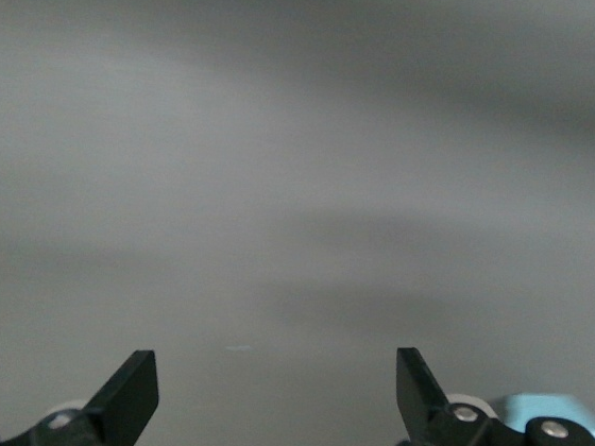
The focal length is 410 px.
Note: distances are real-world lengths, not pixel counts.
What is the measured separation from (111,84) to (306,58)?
17.9 cm

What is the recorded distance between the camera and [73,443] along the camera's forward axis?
0.095m

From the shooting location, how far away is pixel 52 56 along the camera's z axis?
36.8cm

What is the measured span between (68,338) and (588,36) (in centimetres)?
58.1

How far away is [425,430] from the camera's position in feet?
0.340

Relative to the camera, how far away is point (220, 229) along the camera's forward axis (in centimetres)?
40.2

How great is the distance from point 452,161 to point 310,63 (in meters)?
0.163

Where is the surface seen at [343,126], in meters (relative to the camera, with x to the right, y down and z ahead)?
(0.043, -0.090, 0.384)

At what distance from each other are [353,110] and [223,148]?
126 millimetres

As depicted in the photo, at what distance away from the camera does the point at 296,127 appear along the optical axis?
38.4 centimetres

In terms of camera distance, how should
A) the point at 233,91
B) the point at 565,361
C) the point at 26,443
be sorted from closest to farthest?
the point at 26,443 < the point at 233,91 < the point at 565,361

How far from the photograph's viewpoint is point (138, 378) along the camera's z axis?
136 millimetres

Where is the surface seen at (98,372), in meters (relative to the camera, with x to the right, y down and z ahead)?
(-0.207, 0.155, 0.430)

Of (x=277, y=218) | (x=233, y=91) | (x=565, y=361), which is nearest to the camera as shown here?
(x=233, y=91)

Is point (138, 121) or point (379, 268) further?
point (379, 268)

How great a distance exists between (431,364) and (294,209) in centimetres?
22.2

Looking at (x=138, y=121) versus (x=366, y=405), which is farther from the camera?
(x=366, y=405)

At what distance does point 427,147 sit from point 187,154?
22.7 centimetres

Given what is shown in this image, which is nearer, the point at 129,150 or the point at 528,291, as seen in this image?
the point at 129,150

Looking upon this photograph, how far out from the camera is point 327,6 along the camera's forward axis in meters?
0.363

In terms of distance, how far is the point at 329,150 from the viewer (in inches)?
15.30

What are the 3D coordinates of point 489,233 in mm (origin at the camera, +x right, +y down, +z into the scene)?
(192, 10, 407)

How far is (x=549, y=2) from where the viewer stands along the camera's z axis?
36.4 centimetres
